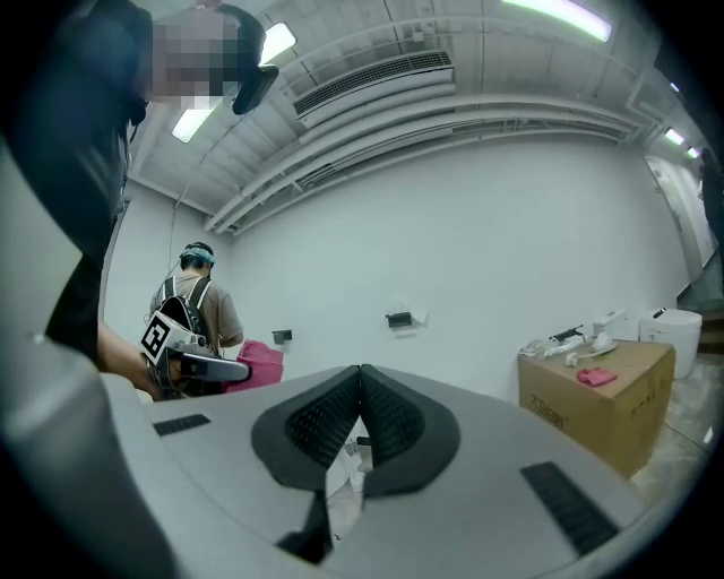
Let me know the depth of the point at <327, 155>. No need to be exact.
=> 4 feet.
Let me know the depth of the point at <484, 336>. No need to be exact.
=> 3 feet.
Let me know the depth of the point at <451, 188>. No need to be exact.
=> 4 feet.
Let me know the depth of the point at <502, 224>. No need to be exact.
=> 3 feet.
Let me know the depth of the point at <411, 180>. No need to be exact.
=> 4 feet.
